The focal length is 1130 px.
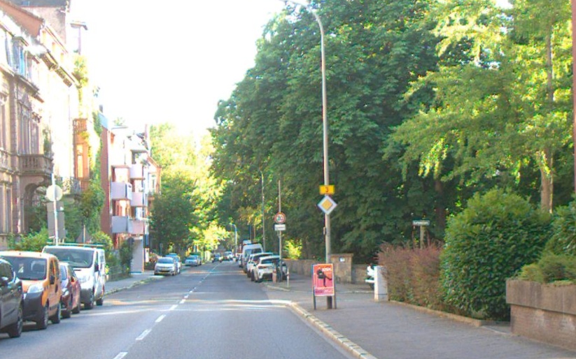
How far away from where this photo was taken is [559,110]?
4086cm

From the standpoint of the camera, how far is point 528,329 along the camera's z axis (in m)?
19.3

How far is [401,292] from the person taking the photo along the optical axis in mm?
32521

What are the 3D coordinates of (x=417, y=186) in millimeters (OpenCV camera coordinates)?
(6454, 367, 56768)

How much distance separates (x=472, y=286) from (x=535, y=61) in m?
22.9

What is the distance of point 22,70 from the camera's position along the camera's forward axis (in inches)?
2176

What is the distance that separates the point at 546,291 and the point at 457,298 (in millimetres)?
5681

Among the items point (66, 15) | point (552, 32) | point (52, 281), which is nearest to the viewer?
point (52, 281)

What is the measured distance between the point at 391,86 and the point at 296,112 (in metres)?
4.82

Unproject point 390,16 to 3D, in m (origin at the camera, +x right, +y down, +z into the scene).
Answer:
(5.03, -7.66, 56.46)

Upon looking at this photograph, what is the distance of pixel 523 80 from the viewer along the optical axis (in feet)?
129

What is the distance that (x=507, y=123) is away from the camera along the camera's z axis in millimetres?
41036

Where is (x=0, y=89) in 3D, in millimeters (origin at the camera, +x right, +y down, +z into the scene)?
(-12911, -3876, 50662)

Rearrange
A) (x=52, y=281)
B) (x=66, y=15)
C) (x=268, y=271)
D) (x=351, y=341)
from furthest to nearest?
(x=66, y=15) > (x=268, y=271) > (x=52, y=281) > (x=351, y=341)

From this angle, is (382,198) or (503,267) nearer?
(503,267)

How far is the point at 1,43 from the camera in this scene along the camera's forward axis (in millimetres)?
51092

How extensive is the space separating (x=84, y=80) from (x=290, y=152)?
2461 centimetres

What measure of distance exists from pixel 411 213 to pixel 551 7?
73.8ft

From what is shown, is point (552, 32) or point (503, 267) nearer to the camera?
point (503, 267)

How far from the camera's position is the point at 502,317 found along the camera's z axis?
922 inches

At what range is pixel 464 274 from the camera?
75.7ft

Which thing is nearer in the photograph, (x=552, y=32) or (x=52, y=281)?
(x=52, y=281)

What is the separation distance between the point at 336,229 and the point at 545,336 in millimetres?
48153
